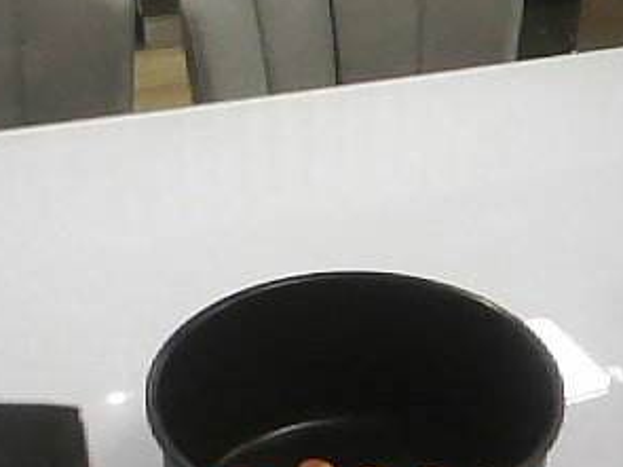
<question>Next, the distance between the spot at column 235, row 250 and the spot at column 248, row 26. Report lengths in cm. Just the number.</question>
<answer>68.4</answer>
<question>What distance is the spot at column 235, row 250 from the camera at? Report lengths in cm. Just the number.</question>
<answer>69.9</answer>
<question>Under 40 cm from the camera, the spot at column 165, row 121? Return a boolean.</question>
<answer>False</answer>
